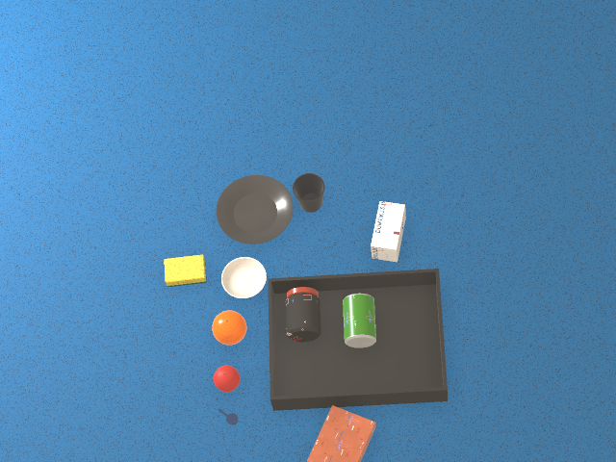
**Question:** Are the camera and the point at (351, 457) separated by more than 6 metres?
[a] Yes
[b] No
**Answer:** b

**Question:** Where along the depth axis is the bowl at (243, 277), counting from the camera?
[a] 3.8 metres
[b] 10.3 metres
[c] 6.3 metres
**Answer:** a

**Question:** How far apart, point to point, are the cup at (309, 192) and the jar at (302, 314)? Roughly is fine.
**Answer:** 0.4 metres

